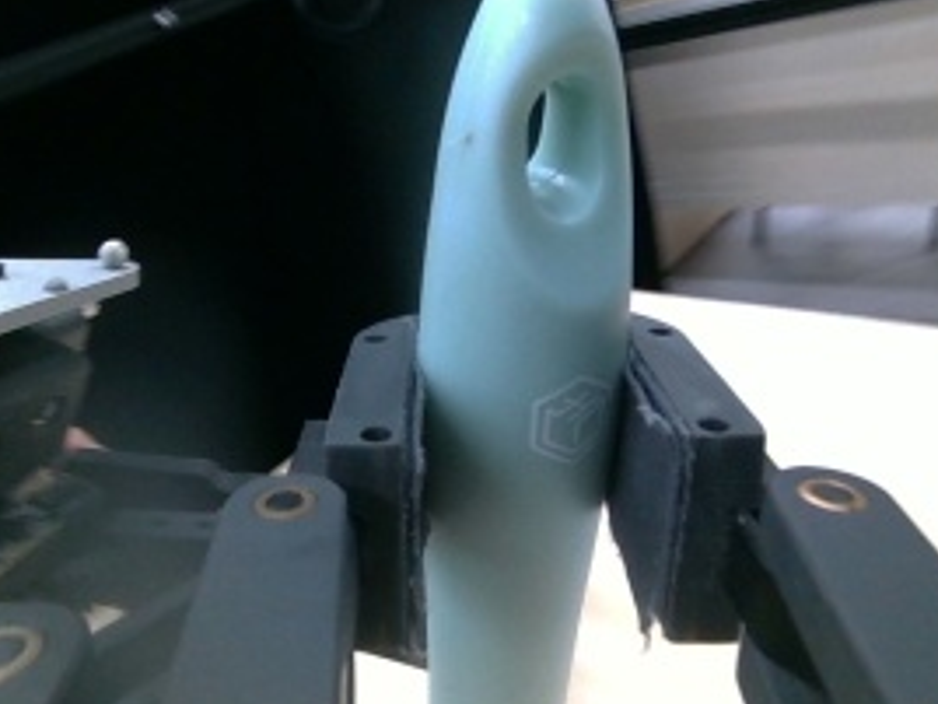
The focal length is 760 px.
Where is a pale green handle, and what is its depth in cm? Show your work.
Position in the image: (523, 306)
Opposite edges: (421, 345), (621, 358)
Span in the image = √((621 − 421)² + (358 − 345)²) = 200 px
Real span ≈ 2.3 cm
Distance from the camera = focal length × real span ÷ span in the image = 760 × 2.3 ÷ 200 = 8.7 cm
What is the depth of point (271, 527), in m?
0.068
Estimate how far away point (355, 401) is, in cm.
8.5
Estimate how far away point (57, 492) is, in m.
0.179
